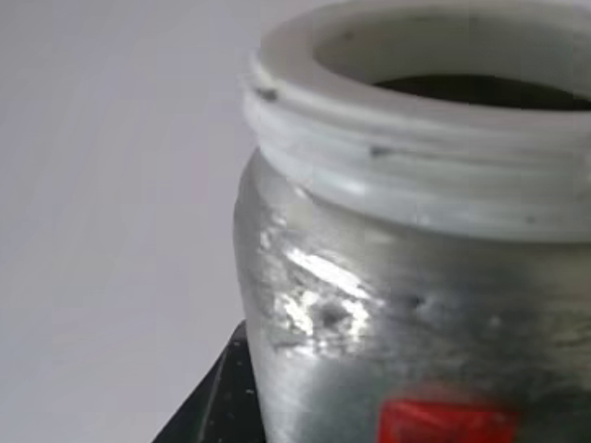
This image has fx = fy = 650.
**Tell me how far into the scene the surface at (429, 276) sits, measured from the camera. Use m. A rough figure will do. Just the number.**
0.05

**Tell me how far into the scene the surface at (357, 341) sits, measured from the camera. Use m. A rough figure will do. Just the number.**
0.05

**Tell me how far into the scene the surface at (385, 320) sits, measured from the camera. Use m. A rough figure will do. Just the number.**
0.05

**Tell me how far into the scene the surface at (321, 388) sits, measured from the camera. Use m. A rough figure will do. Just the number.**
0.06

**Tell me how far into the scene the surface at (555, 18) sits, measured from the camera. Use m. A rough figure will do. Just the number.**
0.06

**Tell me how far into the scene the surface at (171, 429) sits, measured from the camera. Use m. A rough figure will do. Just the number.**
0.07

